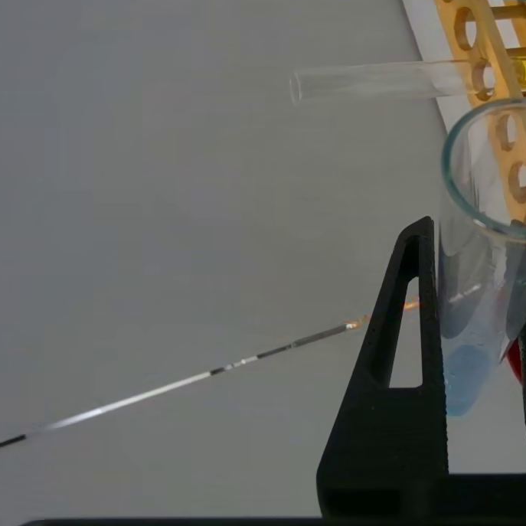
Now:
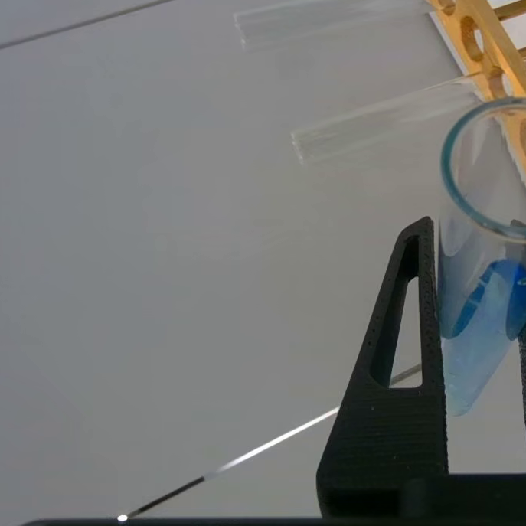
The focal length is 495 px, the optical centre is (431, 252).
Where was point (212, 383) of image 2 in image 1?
[119, 316]
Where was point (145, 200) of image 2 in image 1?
[70, 110]
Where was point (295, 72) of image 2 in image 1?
[259, 16]
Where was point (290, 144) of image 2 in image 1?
[242, 88]
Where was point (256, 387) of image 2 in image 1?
[167, 327]
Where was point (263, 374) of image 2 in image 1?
[178, 314]
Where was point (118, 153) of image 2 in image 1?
[44, 52]
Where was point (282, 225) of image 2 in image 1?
[221, 167]
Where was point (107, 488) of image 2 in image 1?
out of view
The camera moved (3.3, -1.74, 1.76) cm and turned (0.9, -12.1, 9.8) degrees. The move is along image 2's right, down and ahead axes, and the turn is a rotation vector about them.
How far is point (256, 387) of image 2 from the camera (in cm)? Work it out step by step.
Same point in image 1: (167, 327)
Lens distortion: small
Without the rotation = (167, 327) rotated by (-0.9, 12.1, -9.8) degrees = (304, 361)
Parallax in x = 304 - 256 = 48 px
Pixels from centre = 304 - 431 = -127 px
Depth = (focal length * move right - pixels from centre * move ahead) / parallax = (495 * 3.3 - (-127) * 1.76) / 48 = (1633.5 - (-223.52)) / 48 = 1857.02 / 48 = 38.7 cm
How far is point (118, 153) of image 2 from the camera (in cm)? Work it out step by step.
Same point in image 1: (44, 52)
Lens distortion: too large to triangulate
Estimated depth ~ 42.2 cm
